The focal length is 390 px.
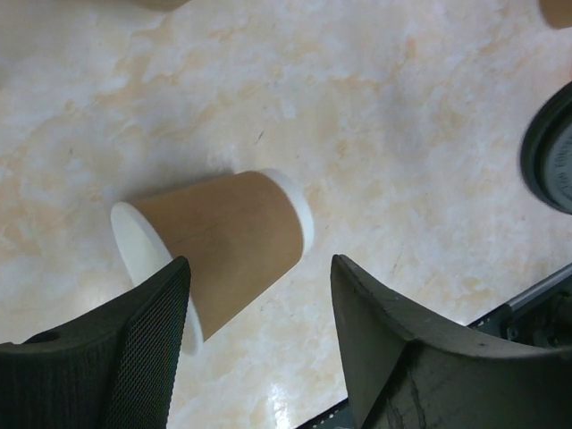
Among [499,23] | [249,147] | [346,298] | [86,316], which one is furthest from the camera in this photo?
[499,23]

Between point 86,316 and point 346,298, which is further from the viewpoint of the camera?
point 346,298

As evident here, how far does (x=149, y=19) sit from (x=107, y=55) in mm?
35

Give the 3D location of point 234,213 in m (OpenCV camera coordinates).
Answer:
(-0.026, -0.001, 0.193)

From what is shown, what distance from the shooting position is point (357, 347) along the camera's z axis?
109 millimetres

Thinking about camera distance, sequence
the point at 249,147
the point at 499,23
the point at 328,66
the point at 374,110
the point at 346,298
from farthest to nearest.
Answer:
the point at 499,23 → the point at 374,110 → the point at 328,66 → the point at 249,147 → the point at 346,298

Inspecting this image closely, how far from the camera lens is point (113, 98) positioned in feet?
0.724

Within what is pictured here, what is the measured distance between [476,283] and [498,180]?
0.362 ft

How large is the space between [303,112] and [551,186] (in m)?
0.161

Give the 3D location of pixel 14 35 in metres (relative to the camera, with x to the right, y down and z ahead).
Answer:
(-0.144, -0.095, 0.193)

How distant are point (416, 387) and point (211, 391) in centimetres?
23.4

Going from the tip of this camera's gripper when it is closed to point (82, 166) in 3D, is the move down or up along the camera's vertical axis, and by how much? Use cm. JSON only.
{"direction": "up", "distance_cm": 4.7}

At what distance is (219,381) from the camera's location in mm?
272

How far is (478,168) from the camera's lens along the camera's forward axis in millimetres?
398

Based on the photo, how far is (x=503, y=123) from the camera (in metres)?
0.412

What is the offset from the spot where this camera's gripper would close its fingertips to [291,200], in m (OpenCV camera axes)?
(0.013, -0.027, 0.069)

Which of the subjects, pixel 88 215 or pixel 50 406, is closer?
pixel 50 406

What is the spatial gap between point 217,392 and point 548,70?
1.563ft

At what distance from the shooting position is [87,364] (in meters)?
0.058

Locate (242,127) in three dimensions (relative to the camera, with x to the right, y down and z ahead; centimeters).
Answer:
(-3.0, -6.0, 26.4)

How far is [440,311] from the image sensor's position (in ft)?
1.272

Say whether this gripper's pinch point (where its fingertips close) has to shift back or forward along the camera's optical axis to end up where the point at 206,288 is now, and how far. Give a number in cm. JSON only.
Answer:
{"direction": "forward", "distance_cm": 2.3}

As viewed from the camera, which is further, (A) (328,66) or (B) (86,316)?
(A) (328,66)

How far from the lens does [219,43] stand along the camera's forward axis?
25.1cm

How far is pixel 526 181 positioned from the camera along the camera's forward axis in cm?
23.0

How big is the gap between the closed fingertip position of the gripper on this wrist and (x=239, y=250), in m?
0.040
